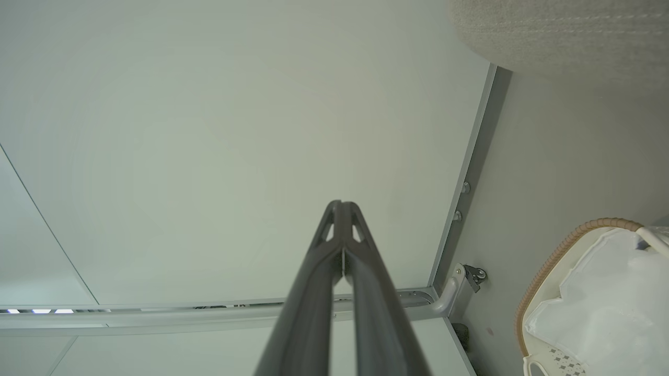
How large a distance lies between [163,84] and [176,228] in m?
0.399

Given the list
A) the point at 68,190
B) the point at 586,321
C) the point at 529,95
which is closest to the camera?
the point at 586,321

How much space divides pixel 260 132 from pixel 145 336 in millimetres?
681

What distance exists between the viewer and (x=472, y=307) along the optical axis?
0.797 metres

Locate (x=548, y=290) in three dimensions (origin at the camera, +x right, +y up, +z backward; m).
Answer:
(0.337, -0.163, -0.391)

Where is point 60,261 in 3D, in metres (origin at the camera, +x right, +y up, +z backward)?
(-0.794, -0.217, -0.701)

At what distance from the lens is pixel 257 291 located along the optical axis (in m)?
0.891

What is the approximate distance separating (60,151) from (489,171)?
111.3cm

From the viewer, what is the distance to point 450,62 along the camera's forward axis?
0.585 m

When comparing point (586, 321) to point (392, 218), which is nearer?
point (586, 321)

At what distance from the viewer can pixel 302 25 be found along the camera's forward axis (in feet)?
1.749

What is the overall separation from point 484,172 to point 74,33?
1041 millimetres

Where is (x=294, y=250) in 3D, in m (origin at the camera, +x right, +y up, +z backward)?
(-0.126, -0.204, -0.814)

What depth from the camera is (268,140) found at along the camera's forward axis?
64.1 centimetres

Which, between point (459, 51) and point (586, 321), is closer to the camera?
point (586, 321)

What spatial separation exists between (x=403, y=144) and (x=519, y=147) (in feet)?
0.894

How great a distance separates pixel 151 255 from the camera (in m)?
0.774

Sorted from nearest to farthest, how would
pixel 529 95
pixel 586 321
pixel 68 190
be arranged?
pixel 586 321 → pixel 529 95 → pixel 68 190

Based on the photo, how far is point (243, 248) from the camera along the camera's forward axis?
2.599 feet

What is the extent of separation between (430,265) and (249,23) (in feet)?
2.907

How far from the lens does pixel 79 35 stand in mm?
497

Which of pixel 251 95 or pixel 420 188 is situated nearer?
pixel 251 95

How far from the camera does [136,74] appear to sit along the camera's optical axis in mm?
544
